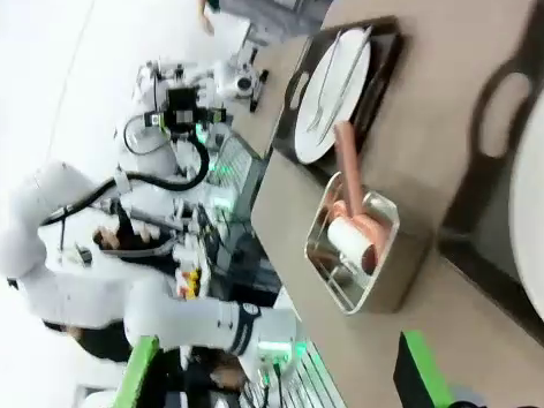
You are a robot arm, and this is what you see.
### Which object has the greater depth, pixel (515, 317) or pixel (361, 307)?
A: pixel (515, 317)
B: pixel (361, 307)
B

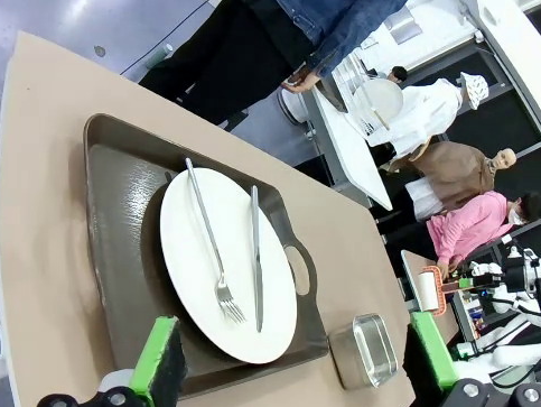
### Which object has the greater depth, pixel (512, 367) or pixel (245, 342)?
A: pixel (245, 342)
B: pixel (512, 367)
B

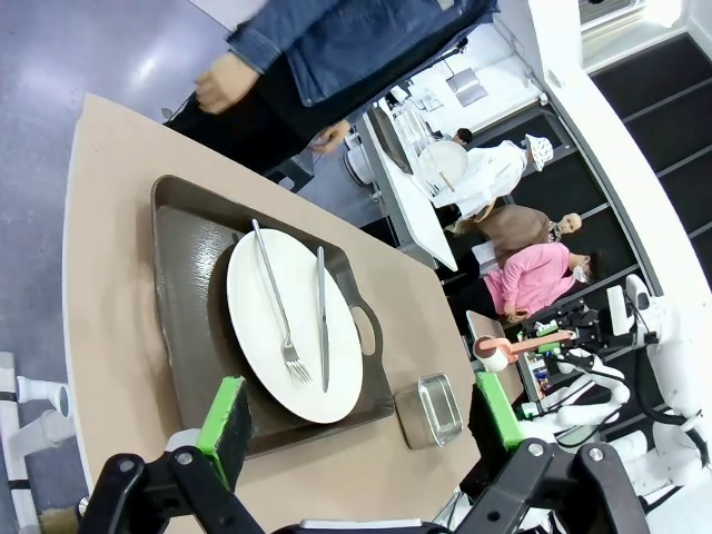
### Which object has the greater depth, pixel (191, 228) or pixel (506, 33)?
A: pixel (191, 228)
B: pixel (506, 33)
B

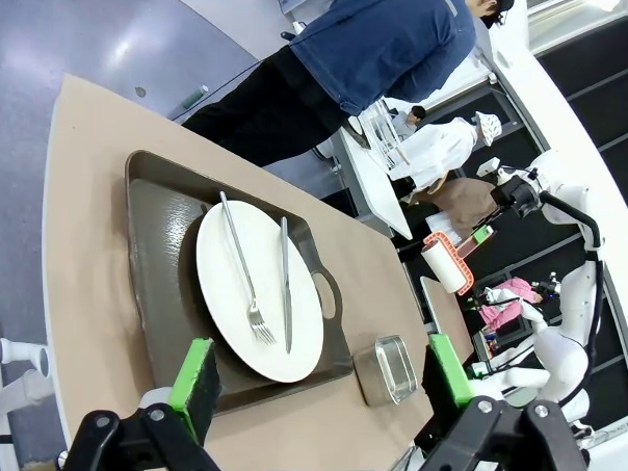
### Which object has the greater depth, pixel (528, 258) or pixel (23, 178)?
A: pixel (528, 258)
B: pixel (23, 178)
A

